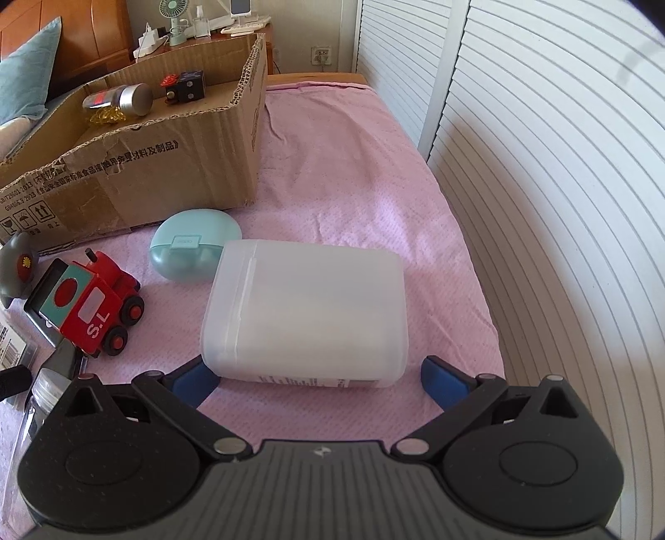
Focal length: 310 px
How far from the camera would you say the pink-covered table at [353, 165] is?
234 mm
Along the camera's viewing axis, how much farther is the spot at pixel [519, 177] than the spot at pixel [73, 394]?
269 mm
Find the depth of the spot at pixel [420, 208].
207 mm
